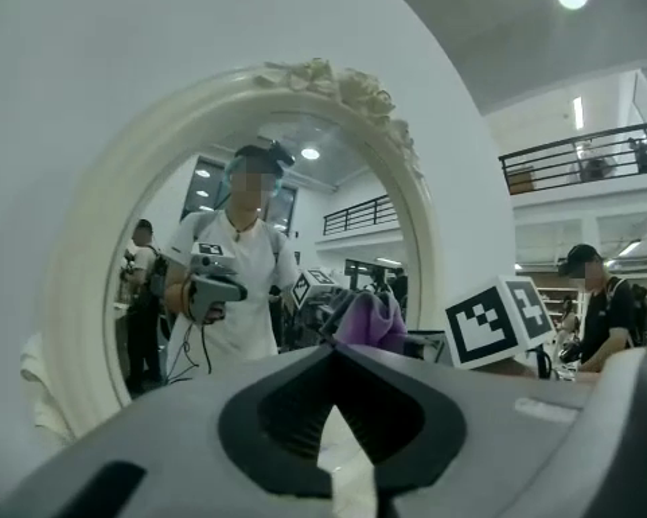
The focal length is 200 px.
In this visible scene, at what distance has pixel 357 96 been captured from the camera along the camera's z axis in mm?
238

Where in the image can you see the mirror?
(93,311)

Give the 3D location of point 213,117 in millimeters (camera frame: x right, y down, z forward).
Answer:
(-110, -139, 161)

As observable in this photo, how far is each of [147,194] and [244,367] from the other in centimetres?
18.8

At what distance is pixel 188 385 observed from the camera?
0.066 meters

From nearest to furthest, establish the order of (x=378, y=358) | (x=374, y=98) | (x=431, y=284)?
(x=378, y=358) < (x=374, y=98) < (x=431, y=284)

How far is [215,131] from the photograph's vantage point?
178mm

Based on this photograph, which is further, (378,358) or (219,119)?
(219,119)

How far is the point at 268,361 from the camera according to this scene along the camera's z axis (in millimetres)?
92

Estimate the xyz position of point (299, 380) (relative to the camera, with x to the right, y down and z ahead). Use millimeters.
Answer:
(-10, 51, 79)

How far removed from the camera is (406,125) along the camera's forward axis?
28.1cm

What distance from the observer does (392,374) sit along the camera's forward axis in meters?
0.075

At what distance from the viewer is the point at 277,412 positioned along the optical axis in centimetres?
6.6

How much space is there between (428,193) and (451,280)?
20.4cm

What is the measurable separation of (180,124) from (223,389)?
0.684ft

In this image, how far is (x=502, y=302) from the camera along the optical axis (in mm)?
126

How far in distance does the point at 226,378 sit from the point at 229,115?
0.231 m

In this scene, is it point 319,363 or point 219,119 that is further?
point 219,119
